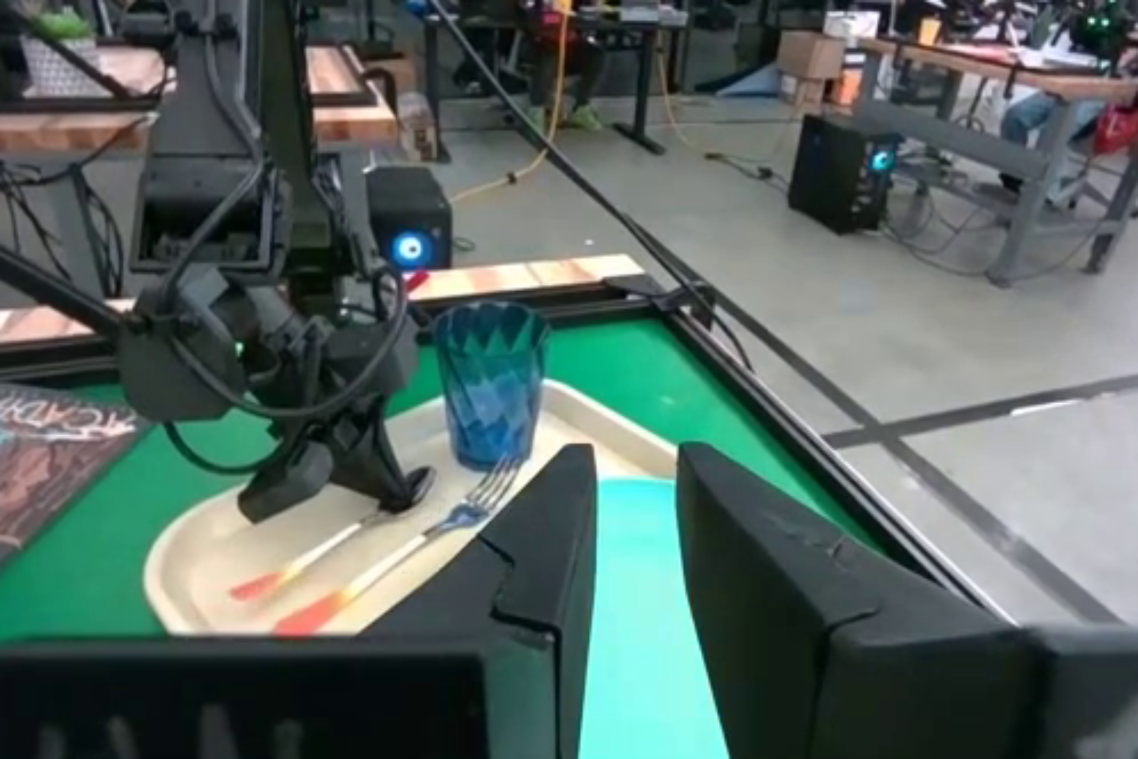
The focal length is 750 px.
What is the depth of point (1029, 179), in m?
2.994
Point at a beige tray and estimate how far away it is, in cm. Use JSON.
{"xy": [215, 552], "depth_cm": 50.0}
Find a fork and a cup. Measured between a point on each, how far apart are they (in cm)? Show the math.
Fork: pixel (339, 600), depth ~ 47.3 cm
Cup: pixel (490, 334), depth ~ 59.1 cm
Gap in the image plane ~ 19.0 cm
Depth gap = 59.1 - 47.3 = 11.8 cm
Distance = sqrt(gap in the image plane**2 + depth gap**2) = sqrt(19.0**2 + 11.8**2) = 22.4 cm
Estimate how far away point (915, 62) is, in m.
3.576
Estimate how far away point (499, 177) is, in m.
4.069
